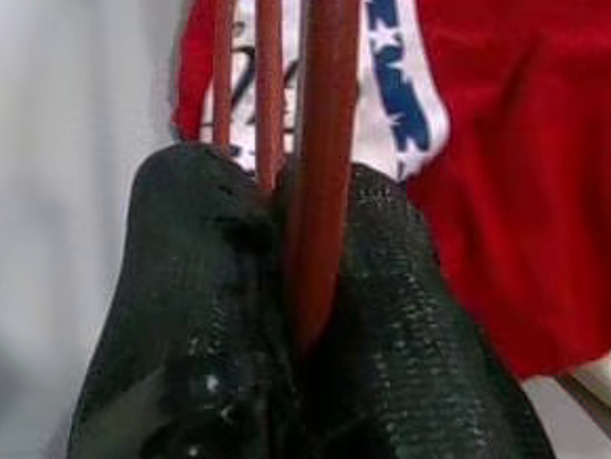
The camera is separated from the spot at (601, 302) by 0.229 meters.
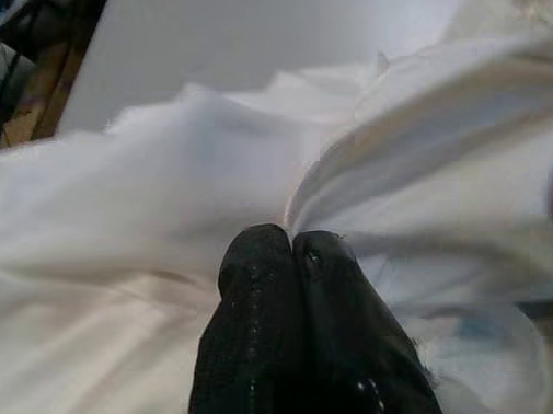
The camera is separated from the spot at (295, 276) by 0.078 meters.
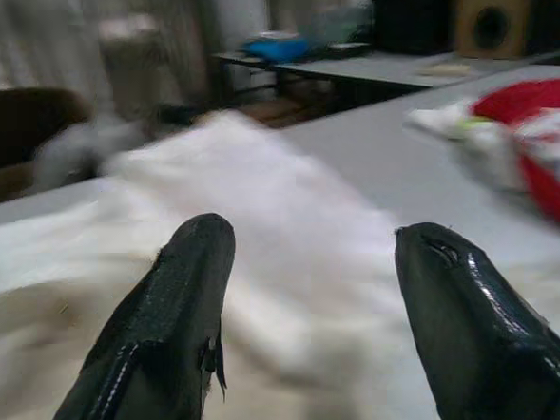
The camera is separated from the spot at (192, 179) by 0.217 meters.
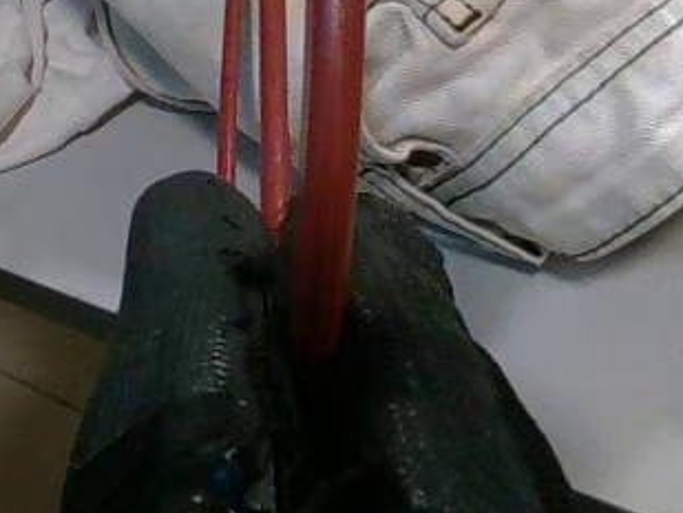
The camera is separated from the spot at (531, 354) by 0.204 meters.
